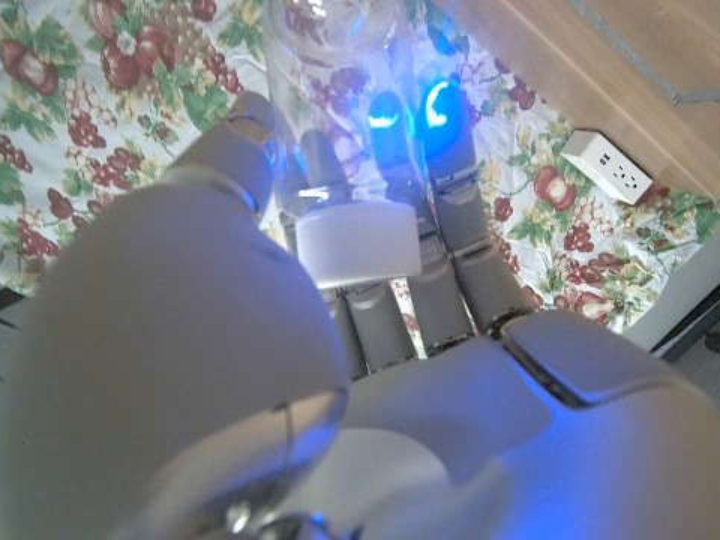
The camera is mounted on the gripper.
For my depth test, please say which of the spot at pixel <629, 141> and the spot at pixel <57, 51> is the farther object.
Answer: the spot at pixel <57, 51>
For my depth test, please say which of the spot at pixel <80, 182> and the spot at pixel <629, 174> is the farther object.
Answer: the spot at pixel <80, 182>
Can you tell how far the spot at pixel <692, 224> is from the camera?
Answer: about 564 millimeters
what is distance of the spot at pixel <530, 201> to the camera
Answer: about 616 millimeters
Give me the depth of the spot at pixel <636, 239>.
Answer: about 597 millimeters
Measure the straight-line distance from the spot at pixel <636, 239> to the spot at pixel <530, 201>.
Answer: about 213 millimeters
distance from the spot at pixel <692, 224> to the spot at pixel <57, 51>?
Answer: about 1121 millimeters
